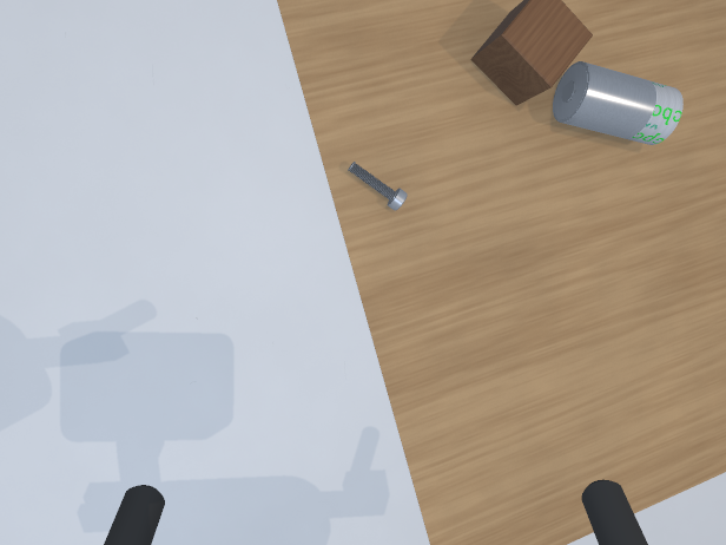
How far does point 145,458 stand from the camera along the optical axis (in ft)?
0.910

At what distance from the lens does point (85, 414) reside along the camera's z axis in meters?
0.270

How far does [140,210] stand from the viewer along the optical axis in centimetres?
27.4

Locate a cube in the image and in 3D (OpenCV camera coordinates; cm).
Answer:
(532,46), at (8.5, -11.4, 28.1)

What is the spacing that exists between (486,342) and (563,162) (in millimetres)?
116

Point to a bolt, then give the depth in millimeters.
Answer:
(380, 186), 294 millimeters

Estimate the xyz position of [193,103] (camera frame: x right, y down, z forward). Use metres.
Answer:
(-0.085, -0.085, 0.279)

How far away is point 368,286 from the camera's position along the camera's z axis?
0.993ft

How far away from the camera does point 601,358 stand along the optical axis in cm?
34.0

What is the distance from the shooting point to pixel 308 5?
29.1cm

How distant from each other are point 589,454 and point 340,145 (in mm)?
239

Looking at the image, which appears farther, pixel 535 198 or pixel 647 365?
pixel 647 365

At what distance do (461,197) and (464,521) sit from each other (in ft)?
0.615

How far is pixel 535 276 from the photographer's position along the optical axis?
0.327 metres

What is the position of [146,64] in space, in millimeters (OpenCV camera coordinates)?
(-106, -102, 273)

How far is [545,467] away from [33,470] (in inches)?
10.92

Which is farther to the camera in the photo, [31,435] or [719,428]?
[719,428]

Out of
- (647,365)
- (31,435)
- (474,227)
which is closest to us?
(31,435)

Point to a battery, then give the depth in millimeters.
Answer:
(616, 104), 300 millimeters

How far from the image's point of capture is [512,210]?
0.322 meters
